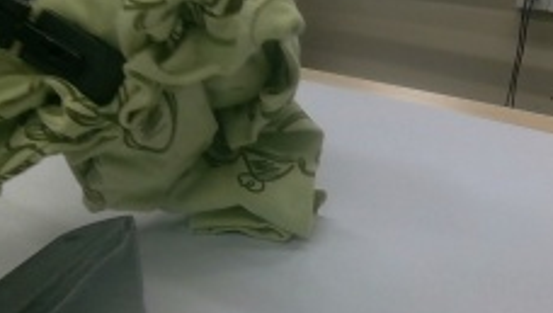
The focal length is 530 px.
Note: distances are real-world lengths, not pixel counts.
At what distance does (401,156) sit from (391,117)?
7.9 centimetres

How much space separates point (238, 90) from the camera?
253mm

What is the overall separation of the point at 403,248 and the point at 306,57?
159.8cm

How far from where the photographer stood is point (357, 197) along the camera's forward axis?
0.328 metres

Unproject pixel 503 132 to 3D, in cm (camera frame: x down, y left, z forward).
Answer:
(-2.0, -18.4, 41.1)

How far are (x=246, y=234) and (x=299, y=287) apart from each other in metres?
0.055

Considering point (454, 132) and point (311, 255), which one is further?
point (454, 132)

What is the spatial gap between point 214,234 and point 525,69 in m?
1.343

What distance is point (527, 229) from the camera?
0.937 ft

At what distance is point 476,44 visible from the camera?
4.770ft

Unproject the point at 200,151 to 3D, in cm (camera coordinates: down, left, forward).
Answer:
(-0.2, 3.7, 27.4)

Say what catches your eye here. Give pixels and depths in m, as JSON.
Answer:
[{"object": "garment", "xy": [185, 90], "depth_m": 0.240}]

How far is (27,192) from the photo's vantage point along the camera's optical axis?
0.361 metres

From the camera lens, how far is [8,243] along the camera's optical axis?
306 mm

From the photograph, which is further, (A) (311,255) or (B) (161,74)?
(A) (311,255)

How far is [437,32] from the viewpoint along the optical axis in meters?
1.513

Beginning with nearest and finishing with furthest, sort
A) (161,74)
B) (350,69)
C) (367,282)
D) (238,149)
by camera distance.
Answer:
(161,74)
(367,282)
(238,149)
(350,69)

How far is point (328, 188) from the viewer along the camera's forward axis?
0.341 metres
